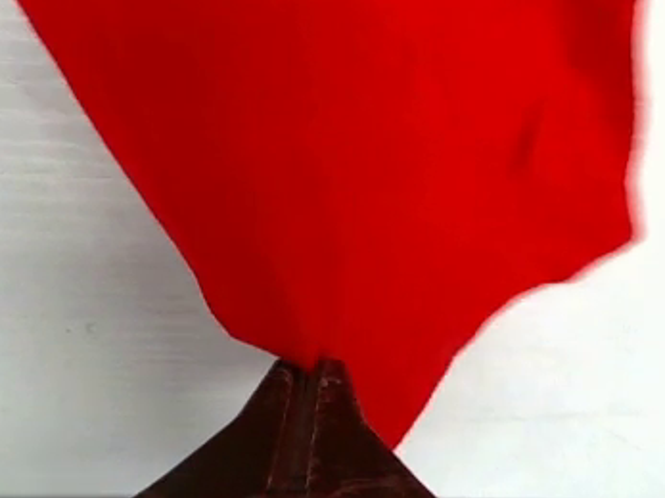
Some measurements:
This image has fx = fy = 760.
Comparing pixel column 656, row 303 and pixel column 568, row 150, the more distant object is pixel column 656, row 303.
